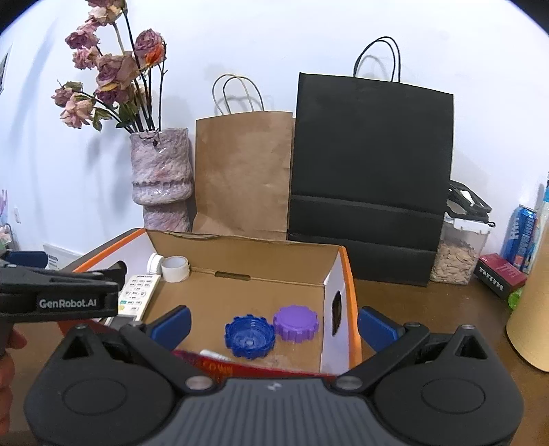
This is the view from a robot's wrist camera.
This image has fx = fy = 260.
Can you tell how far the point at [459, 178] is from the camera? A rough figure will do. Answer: 0.41 m
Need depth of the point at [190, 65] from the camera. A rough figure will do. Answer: 0.44 m
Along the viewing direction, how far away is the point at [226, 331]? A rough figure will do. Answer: 0.26 m
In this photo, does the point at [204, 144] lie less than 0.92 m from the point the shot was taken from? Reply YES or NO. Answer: YES
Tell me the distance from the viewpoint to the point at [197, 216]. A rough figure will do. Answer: 0.52 m
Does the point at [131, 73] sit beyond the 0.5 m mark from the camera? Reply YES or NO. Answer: NO
